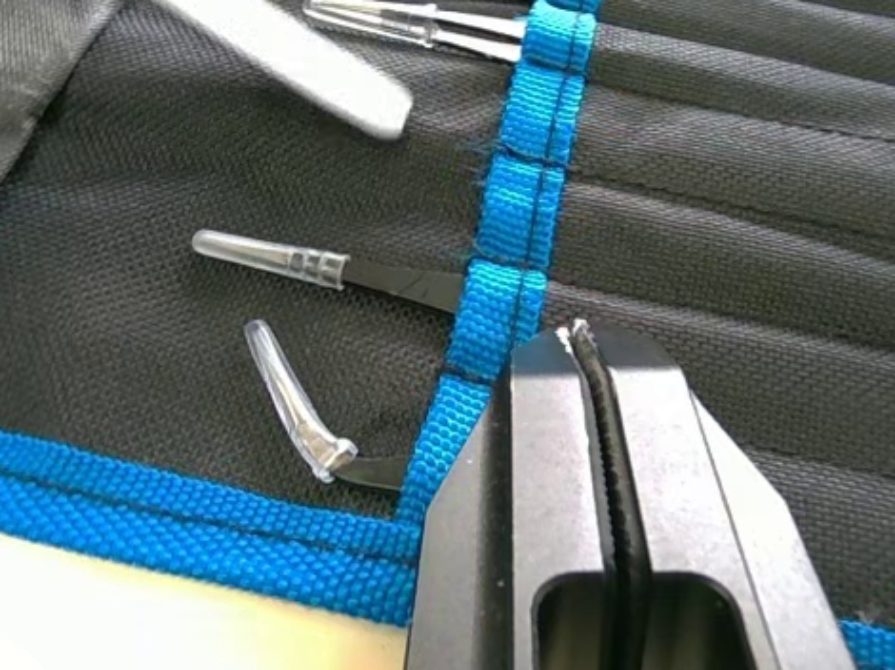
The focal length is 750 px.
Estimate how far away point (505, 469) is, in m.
0.066
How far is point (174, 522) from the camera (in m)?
0.095
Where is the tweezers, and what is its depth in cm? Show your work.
Position in the image: (427, 25)
Opposite edges: (303, 7), (521, 41)
Apparent size = sqrt((521 - 303)**2 + (41 - 7)**2) = 221 px
Real size ~ 4.2 cm
Distance = focal length * real size / apparent size = 750 * 4.2 / 221 = 14.3 cm
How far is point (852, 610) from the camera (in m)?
0.097
